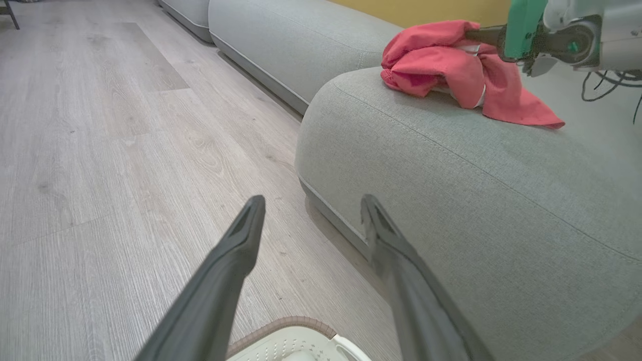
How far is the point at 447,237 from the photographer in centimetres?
33.8

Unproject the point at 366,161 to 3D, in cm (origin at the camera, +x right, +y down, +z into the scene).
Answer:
(8.0, -1.8, 41.1)

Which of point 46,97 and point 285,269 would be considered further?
point 46,97

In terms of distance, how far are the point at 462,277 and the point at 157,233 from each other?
585mm

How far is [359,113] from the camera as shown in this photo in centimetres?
42.1

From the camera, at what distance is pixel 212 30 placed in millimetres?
1358

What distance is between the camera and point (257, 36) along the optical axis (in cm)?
103.5

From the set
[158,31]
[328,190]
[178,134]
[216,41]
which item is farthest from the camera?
[158,31]

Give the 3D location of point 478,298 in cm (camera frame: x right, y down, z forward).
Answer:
(22.0, 17.4, 32.5)

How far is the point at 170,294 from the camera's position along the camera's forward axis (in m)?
0.440

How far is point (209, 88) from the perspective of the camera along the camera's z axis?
3.582ft

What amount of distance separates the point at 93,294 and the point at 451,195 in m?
0.614

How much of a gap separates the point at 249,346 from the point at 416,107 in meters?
0.414

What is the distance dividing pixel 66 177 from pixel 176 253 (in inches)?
15.11

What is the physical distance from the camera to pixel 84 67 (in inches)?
41.38

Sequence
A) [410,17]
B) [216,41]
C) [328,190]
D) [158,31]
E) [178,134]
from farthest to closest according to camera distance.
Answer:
[158,31]
[216,41]
[410,17]
[178,134]
[328,190]

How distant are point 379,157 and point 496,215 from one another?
173mm

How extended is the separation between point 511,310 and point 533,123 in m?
0.280

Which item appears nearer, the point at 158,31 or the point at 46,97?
the point at 46,97

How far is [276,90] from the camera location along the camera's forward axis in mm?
1037

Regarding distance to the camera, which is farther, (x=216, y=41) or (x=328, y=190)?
(x=216, y=41)

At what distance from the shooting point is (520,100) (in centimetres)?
36.7

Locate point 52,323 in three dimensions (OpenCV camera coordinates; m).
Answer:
(-0.435, 0.250, 0.366)
